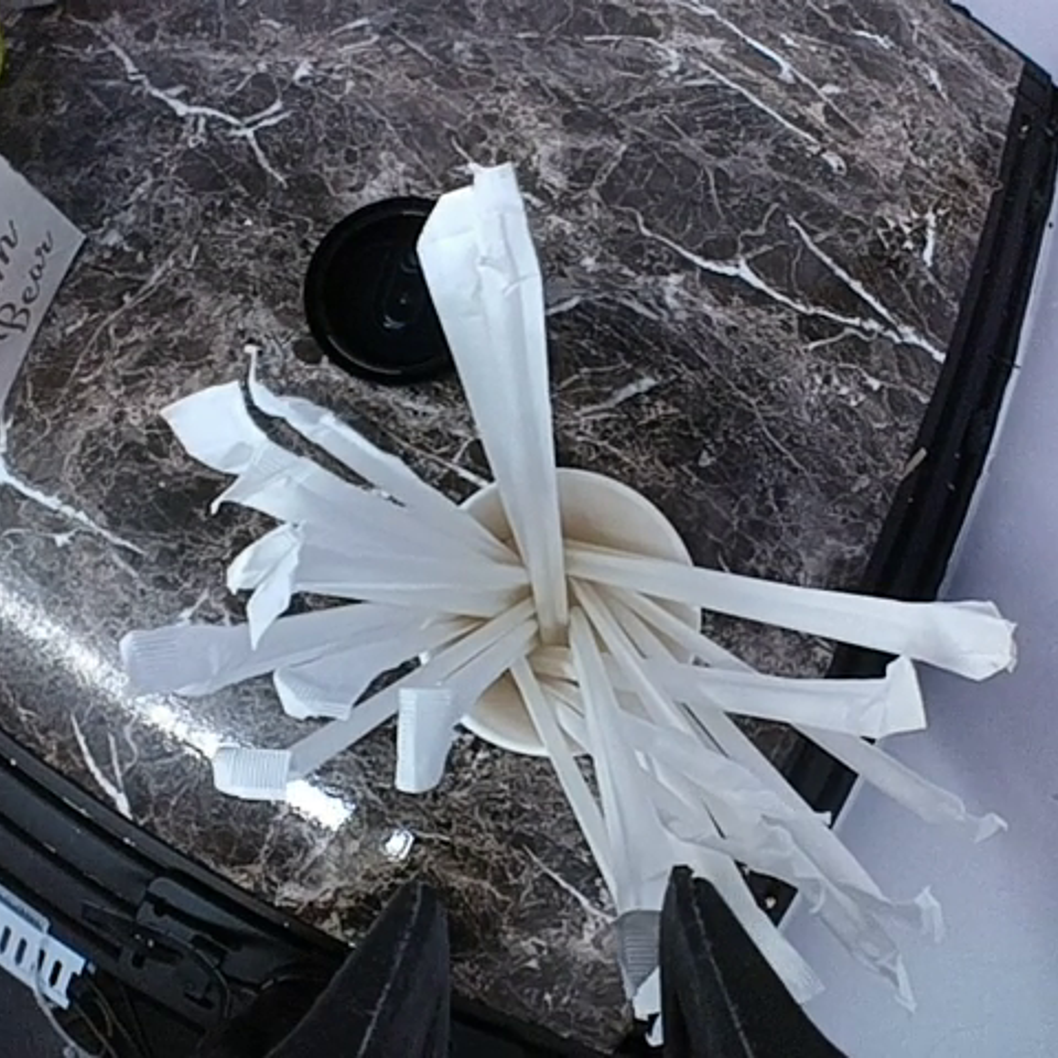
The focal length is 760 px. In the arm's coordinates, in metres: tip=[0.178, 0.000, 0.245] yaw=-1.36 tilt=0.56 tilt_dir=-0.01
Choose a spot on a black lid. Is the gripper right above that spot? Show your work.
Black lid: pixel (369, 309)
Going straight down, the gripper lands at: (500, 747)
Gap right in the picture ≈ -0.054 m
Gap up in the picture ≈ 0.177 m
Picture right, in the arm's axes = (cos(yaw), sin(yaw)) = (cos(-1.36), sin(-1.36)) = (0.209, -0.978)
Picture up, in the arm's axes = (-sin(yaw), cos(yaw)) = (0.978, 0.209)
Move = gap right × picture right + gap up × picture up = -0.054 × (0.209, -0.978) + 0.177 × (0.978, 0.209) = (0.162, 0.090) m
Goal = tip + move = (0.178, 0.000) + (0.162, 0.090) = (0.340, 0.090) m
Length of the move = √(0.162² + 0.090²) = 0.185 m
Lined up (within 0.02 m)? 0.185 ≥ 0.02, so no
